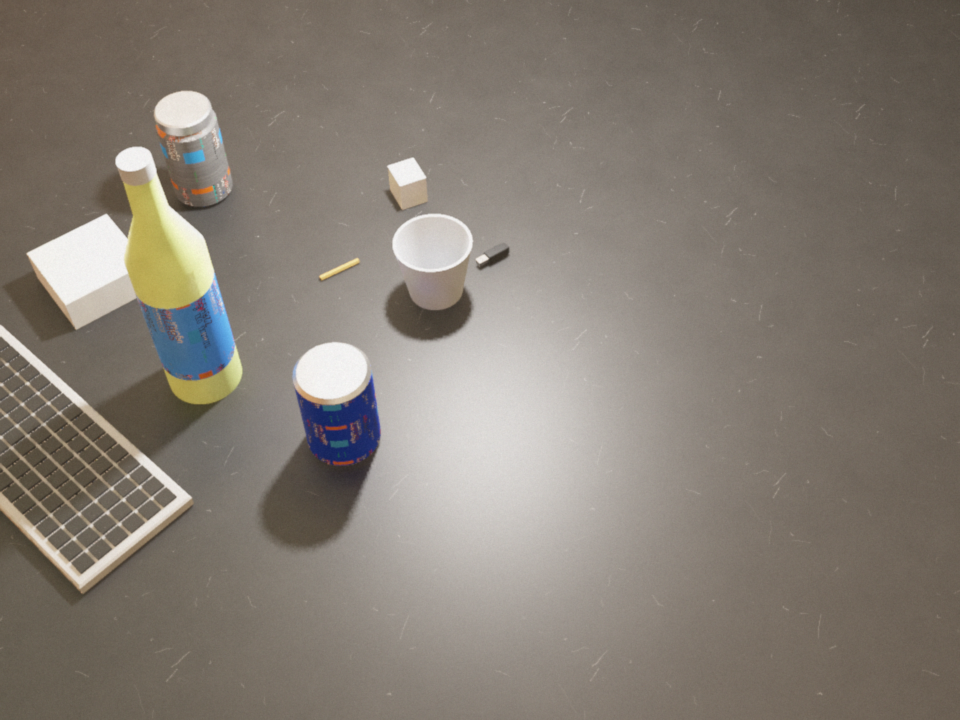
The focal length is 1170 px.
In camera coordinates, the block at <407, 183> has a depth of 1.35 m.
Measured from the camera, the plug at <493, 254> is 1.32 m away.
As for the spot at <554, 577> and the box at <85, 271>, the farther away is the box at <85, 271>.
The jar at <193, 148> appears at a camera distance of 1.32 m.
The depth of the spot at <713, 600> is 1.06 m.
